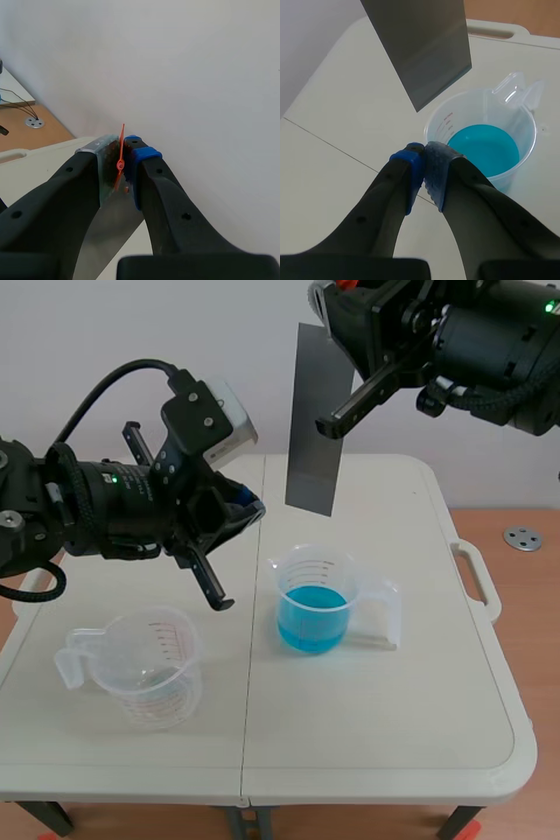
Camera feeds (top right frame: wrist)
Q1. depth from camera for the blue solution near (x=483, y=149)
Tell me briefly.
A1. The distance between the lens and the blue solution near (x=483, y=149) is 272 mm.

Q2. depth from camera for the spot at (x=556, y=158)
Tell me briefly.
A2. The distance between the lens and the spot at (x=556, y=158) is 257 mm.

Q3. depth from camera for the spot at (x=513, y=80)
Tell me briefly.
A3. The distance between the lens and the spot at (x=513, y=80) is 231 mm.

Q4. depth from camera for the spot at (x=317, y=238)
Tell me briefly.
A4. The distance between the lens and the spot at (x=317, y=238) is 295 mm.

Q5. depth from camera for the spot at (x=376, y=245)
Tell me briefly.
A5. The distance between the lens and the spot at (x=376, y=245) is 62 mm.

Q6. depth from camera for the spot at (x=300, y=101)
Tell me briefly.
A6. The distance between the lens and the spot at (x=300, y=101) is 427 mm.

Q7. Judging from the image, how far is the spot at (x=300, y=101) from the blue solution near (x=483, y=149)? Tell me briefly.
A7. The estimated distance from the blue solution near (x=483, y=149) to the spot at (x=300, y=101) is 351 mm.

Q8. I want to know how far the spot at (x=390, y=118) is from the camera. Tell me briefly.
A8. The camera sees the spot at (x=390, y=118) at a depth of 346 mm.

